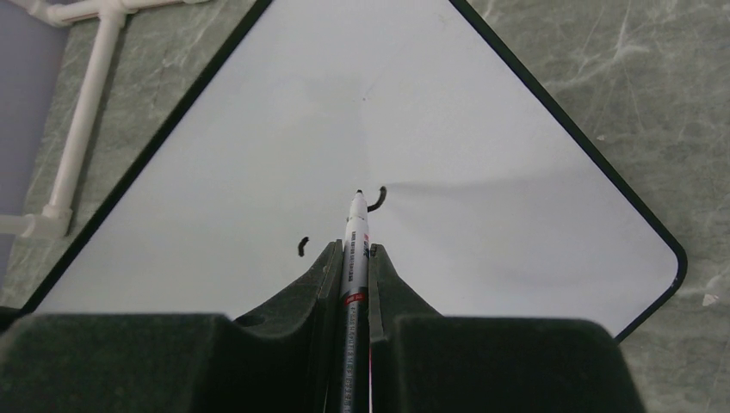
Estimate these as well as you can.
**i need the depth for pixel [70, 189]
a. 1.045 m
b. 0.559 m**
b

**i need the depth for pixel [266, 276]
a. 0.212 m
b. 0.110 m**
a

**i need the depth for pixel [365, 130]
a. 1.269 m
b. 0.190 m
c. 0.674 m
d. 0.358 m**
b

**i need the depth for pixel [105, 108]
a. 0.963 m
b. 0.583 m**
b

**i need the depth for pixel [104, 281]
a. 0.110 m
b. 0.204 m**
b

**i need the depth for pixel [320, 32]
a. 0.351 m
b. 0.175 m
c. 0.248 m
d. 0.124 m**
b

